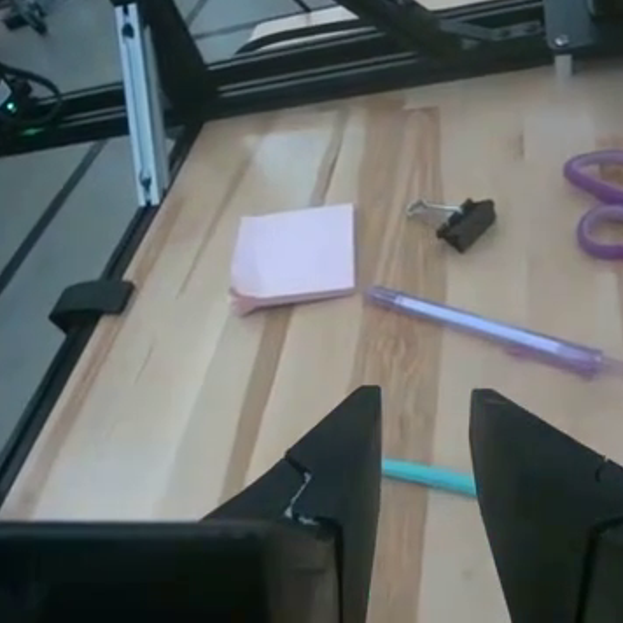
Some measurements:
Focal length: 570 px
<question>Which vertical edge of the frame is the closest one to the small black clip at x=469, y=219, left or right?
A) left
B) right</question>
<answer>B) right</answer>
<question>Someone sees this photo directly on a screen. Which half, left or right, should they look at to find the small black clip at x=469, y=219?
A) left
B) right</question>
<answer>B) right</answer>
